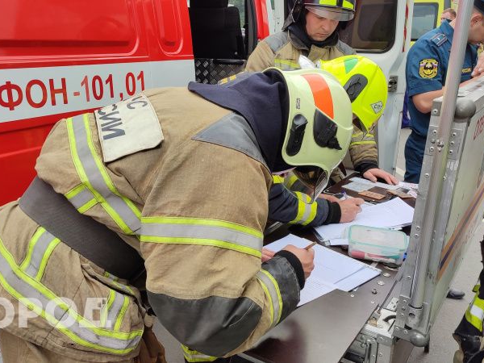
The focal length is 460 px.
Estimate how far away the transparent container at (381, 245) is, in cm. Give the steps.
Endpoints: (347, 239), (406, 249)
Physical size ≈ 22.7 cm
Size in pixels = sqrt((406 - 347)^2 + (249 - 239)^2) = 60 px
Distance = focal length * physical size / size in pixels = 460 * 22.7 / 60 = 174.0 cm
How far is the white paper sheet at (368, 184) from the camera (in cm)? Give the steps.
Endpoints: (349, 178), (396, 189)
Physical size ≈ 26.4 cm
Size in pixels = sqrt((396 - 349)^2 + (189 - 178)^2) = 48 px
Distance = focal length * physical size / size in pixels = 460 * 26.4 / 48 = 253.0 cm
